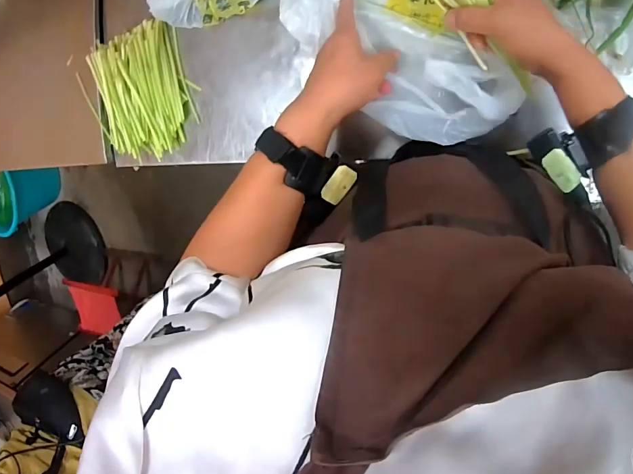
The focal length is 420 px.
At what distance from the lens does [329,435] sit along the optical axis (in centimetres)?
15.1

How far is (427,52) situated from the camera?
38.9 cm

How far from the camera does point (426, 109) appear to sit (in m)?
0.405

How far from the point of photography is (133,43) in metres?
0.460

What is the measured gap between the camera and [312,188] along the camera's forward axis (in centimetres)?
37.1

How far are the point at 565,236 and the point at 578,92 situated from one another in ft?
0.382

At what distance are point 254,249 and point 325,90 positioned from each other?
0.147 metres

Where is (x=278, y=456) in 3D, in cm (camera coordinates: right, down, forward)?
(-1.8, 9.1, 15.5)

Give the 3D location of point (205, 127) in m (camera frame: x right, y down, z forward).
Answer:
(-0.144, -0.136, 0.508)

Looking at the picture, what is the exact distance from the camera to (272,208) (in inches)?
13.40

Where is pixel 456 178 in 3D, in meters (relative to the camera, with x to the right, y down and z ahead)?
(0.123, -0.051, 0.351)

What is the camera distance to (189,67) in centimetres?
48.5

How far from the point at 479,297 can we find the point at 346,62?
24.5 cm

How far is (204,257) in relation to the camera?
0.343m

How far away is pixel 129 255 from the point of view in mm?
1671

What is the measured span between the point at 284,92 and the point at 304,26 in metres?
0.095
